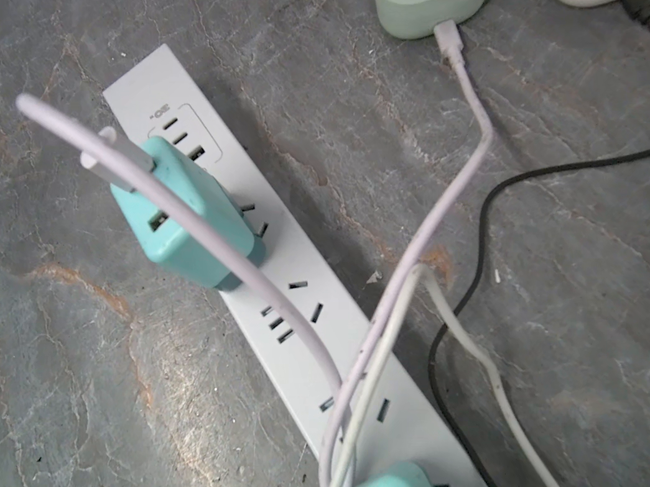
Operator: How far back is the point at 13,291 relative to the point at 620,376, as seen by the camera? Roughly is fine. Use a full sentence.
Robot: How much farther the point at 13,291 is than the point at 620,376 from the camera: 5 centimetres.
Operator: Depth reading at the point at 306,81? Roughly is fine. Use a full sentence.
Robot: The camera is separated from the point at 306,81 by 24 centimetres.
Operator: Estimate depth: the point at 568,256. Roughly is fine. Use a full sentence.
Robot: The point at 568,256 sits 18 centimetres from the camera.
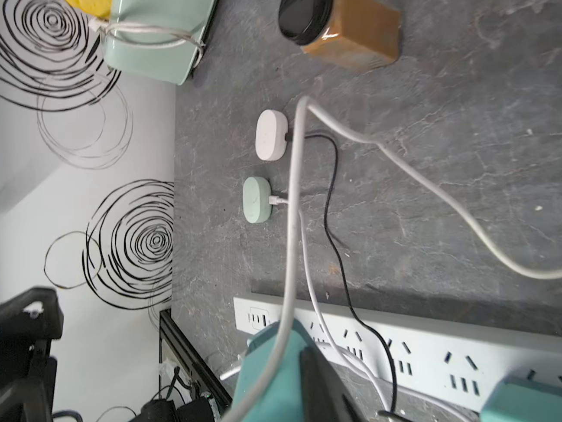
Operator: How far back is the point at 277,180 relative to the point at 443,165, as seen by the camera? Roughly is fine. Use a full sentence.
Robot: How much farther the point at 277,180 is than the point at 443,165 from the camera: 13 centimetres.
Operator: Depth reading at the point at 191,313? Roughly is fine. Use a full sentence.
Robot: The camera is separated from the point at 191,313 by 62 centimetres.
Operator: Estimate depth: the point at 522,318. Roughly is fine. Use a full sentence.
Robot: The point at 522,318 sits 22 centimetres from the camera.
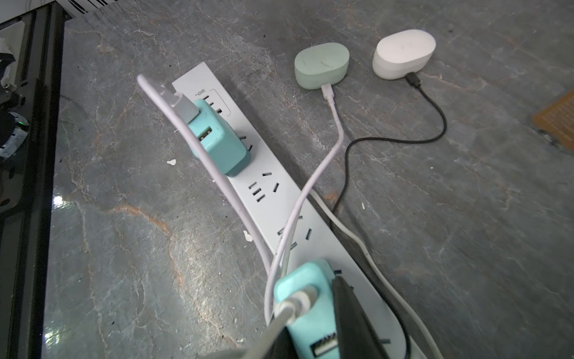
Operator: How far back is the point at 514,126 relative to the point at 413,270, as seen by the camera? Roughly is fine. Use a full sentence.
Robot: How much farther the point at 514,126 is than the point at 413,270 from the camera: 4 centimetres.
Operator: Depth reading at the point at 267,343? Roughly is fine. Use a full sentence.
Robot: The camera is separated from the point at 267,343 by 6 centimetres.
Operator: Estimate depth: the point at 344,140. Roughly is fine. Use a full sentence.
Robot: The point at 344,140 sits 21 centimetres from the camera.
